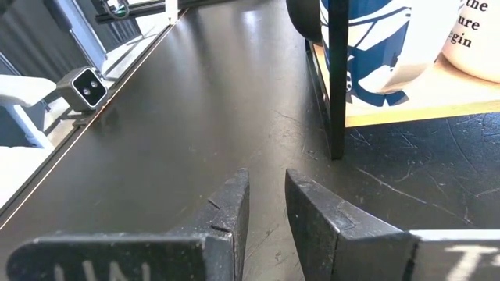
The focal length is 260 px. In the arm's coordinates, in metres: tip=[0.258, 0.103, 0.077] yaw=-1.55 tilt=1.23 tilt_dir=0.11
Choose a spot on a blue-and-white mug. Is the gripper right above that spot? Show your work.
Blue-and-white mug: at (400, 28)
Spot straight below the gripper: (294, 265)
Offset right in the picture ≈ 0.081 m
Offset up in the picture ≈ 0.077 m
Picture right, in the arm's axes = (cos(yaw), sin(yaw)) = (cos(-1.55), sin(-1.55)) = (0.021, -1.000)
Picture up, in the arm's axes = (-sin(yaw), cos(yaw)) = (1.000, 0.021)
Move = offset right × picture right + offset up × picture up = 0.081 × (0.021, -1.000) + 0.077 × (1.000, 0.021) = (0.079, -0.079) m
Target = tip + move = (0.258, 0.103) + (0.079, -0.079) = (0.337, 0.024) m
Distance to move = √(0.079² + (-0.079)²) = 0.112 m
Lined up (within 0.02 m)? 0.112 ≥ 0.02, so no
